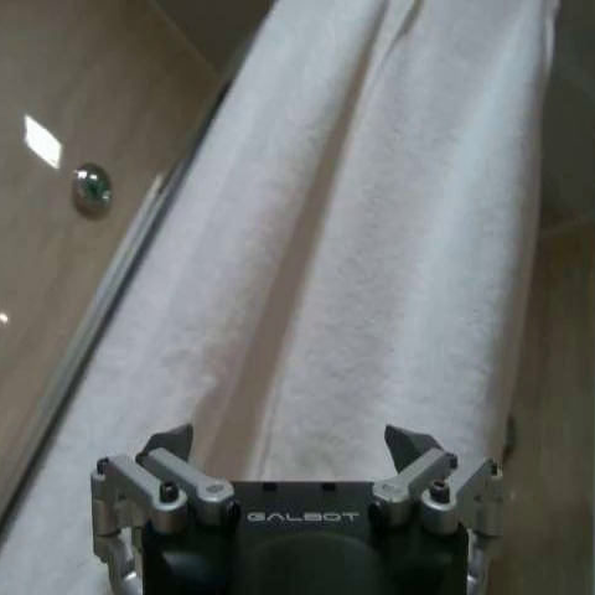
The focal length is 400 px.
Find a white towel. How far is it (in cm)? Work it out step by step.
Pixel: (327, 291)
Opposite edges: (156, 241), (506, 414)
Size in pixels = √((506 - 156)² + (414 - 241)²) = 390 px
True size ≈ 32.4 cm
Distance = focal length × true size / size in pixels = 400 × 32.4 / 390 = 33.2 cm
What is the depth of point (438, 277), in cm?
33.0
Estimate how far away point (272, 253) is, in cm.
30.7
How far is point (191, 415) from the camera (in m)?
0.253
